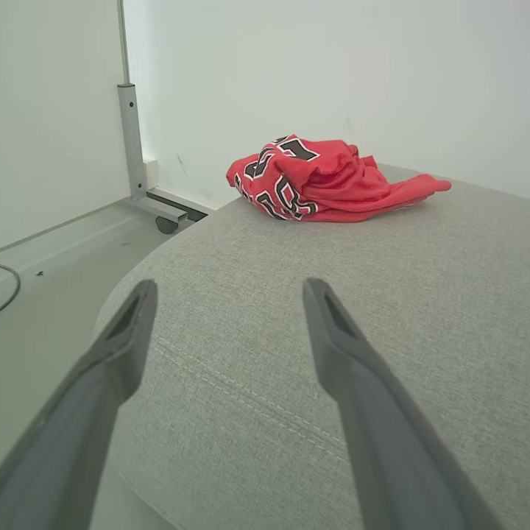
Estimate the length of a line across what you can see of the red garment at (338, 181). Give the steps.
True size ≈ 8.4 cm
Opposite edges: (335, 221), (342, 141)
Apparent size = sqrt((342 - 335)^2 + (221 - 141)^2) = 80 px
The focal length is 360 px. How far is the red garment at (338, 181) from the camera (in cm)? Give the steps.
Distance = focal length * true size / apparent size = 360 * 8.4 / 80 = 37.8 cm
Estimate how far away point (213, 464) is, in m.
0.24
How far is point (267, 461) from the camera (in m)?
0.23
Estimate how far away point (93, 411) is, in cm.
7.0
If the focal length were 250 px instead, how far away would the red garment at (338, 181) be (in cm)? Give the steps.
Distance = focal length * true size / apparent size = 250 * 8.4 / 80 = 26.2 cm
